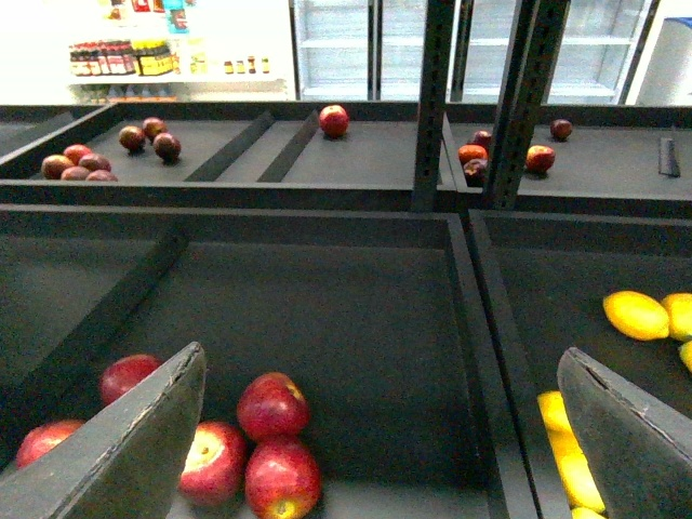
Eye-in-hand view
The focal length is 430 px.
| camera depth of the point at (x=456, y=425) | 54.4 cm |
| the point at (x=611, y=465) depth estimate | 8.4 cm |
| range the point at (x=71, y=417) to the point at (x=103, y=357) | 10.9 cm |
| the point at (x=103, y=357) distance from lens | 66.2 cm |
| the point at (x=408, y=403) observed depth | 57.1 cm |
